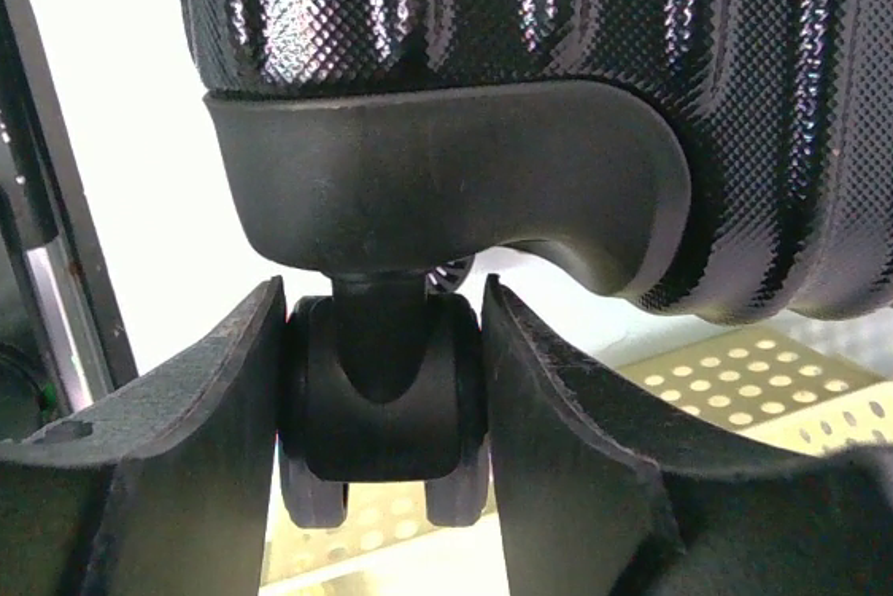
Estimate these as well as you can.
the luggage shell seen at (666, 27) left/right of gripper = right
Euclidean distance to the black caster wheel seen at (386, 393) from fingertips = 1.4 inches
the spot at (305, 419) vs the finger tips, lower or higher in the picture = lower
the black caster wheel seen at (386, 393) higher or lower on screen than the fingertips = lower
